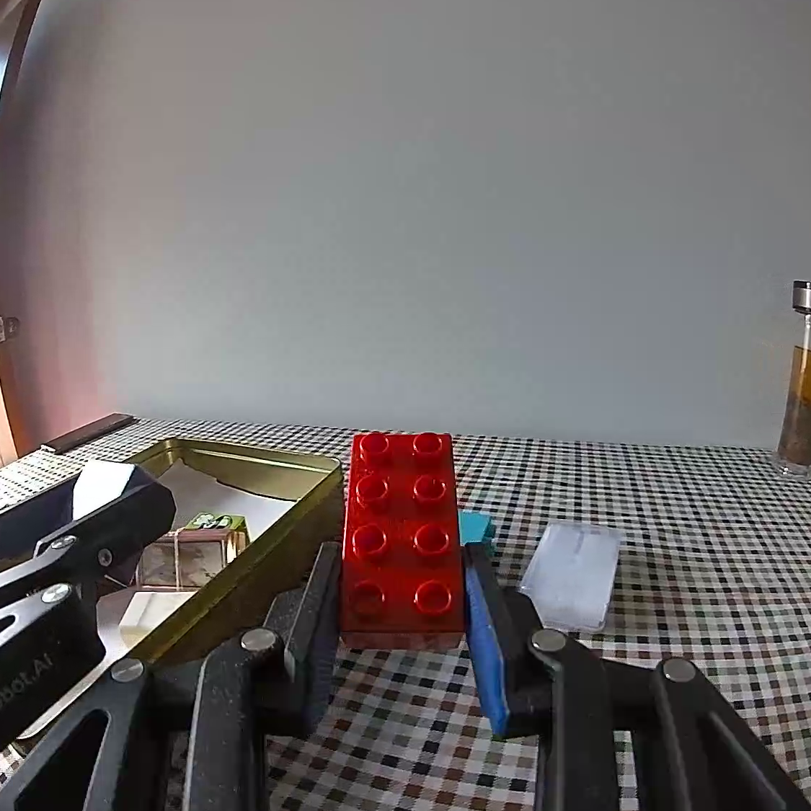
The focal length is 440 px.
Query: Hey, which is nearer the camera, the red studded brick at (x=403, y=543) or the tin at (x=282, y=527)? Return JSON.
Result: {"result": "red studded brick"}
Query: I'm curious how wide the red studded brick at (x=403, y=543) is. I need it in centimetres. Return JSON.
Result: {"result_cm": 3.0}
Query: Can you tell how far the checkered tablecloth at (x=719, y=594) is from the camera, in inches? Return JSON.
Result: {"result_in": 8.5}
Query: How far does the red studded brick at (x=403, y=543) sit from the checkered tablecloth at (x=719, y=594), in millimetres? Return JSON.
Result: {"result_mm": 241}
